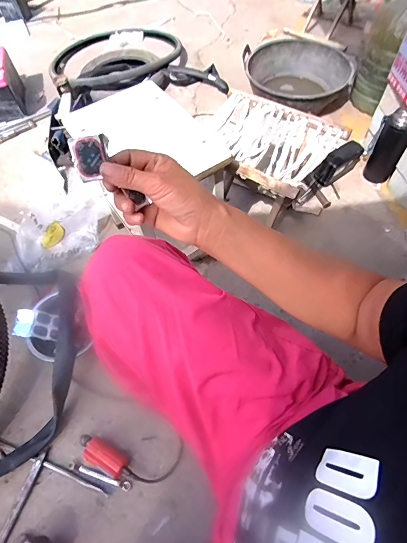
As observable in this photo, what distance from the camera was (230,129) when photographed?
809mm

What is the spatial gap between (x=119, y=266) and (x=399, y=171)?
3.048 feet

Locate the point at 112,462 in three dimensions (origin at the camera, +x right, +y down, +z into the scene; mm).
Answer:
(-183, 384, 682)

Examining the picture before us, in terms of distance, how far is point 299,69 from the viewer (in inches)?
50.50

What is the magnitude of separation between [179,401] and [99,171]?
28.6 cm

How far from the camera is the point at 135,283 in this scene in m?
0.379

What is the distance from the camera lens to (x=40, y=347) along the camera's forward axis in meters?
0.789

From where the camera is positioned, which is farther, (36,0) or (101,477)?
(36,0)

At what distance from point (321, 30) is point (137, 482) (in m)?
1.910

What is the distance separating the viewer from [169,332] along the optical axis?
39.2 cm

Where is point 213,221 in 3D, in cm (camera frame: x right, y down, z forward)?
(1.1, -5.0, 34.4)

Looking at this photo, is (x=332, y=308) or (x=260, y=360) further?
(x=260, y=360)

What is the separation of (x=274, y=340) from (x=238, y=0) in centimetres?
196.7

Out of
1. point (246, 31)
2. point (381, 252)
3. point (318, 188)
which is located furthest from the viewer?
point (246, 31)

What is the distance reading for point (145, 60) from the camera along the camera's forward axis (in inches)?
56.81

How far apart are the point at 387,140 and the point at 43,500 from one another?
121.8cm

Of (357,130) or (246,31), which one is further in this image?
(246,31)

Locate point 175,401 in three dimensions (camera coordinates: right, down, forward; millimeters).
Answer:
(-34, 162, 421)

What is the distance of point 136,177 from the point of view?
33.3cm

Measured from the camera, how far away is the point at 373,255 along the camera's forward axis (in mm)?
922

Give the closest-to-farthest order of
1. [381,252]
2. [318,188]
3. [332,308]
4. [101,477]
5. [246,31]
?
[332,308] → [101,477] → [381,252] → [318,188] → [246,31]

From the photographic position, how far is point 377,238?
94.1 cm

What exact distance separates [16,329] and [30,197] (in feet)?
1.729
